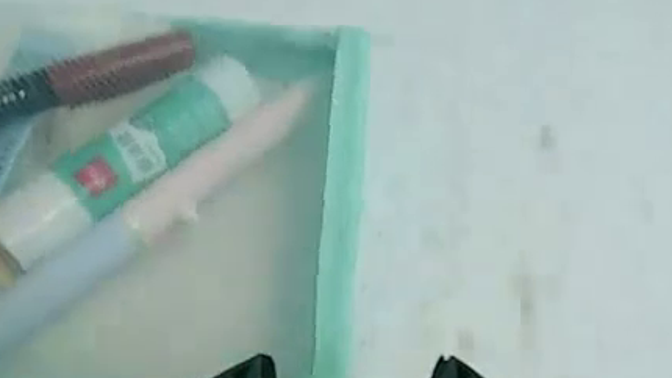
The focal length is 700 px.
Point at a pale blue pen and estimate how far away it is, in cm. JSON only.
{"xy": [61, 278], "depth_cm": 20.5}
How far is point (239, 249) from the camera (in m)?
0.222
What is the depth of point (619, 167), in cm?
24.6
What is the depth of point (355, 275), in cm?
22.2
